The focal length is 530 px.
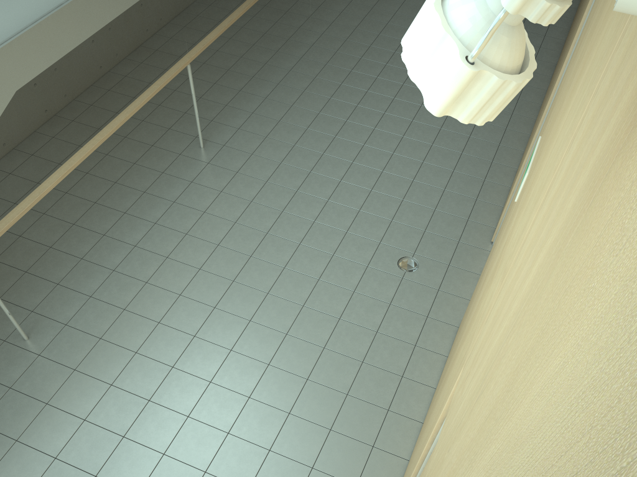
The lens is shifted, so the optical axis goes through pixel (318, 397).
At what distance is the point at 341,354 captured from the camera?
161 inches

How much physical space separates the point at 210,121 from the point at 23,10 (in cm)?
255

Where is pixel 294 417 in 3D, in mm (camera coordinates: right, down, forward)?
(-172, 153, 3800)

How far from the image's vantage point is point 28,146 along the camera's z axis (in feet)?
17.4

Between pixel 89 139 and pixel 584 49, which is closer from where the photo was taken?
pixel 584 49

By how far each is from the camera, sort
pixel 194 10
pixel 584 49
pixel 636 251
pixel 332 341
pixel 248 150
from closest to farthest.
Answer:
1. pixel 636 251
2. pixel 584 49
3. pixel 332 341
4. pixel 248 150
5. pixel 194 10

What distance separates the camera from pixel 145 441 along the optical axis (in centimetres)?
366

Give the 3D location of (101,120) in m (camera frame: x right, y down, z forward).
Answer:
(-2.28, -2.91, 5.56)

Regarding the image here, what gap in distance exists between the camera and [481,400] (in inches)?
31.3

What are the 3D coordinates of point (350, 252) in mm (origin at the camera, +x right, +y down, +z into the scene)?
(284, -1278, 4683)

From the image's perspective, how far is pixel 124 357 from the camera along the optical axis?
4019 mm

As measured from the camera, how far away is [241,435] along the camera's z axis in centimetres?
371

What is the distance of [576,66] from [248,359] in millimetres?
2790

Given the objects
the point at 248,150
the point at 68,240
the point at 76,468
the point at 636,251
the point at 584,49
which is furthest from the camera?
the point at 248,150

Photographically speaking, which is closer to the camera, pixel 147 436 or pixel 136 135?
pixel 147 436

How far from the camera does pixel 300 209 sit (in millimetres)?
4950

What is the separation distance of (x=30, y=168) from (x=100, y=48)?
1.82 metres

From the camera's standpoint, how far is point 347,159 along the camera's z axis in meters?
5.37

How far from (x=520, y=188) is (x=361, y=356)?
192 cm

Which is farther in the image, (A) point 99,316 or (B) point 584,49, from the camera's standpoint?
(A) point 99,316

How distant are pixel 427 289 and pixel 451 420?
3.44m

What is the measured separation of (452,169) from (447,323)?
2026 mm

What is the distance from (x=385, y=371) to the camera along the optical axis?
4033 mm
